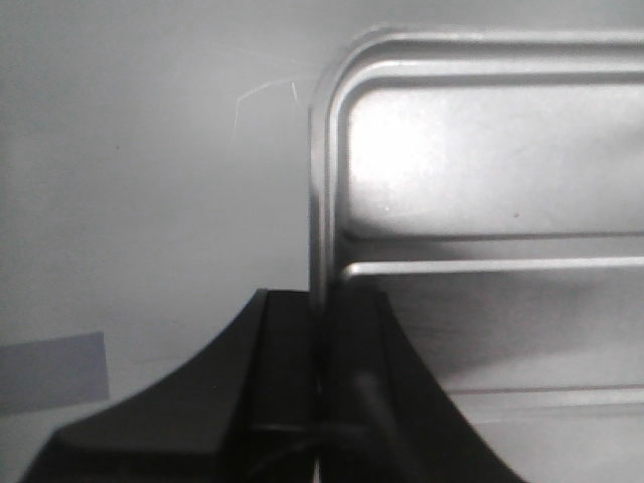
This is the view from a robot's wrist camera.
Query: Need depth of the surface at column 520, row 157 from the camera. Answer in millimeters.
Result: 128mm
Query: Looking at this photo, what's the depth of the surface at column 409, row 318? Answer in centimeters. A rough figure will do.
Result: 13cm
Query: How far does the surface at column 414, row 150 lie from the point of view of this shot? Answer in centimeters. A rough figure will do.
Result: 12cm
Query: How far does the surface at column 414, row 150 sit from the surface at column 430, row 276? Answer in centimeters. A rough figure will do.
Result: 3cm
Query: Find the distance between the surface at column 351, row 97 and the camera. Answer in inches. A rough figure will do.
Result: 5in
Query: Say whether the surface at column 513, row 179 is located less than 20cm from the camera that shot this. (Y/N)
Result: Y
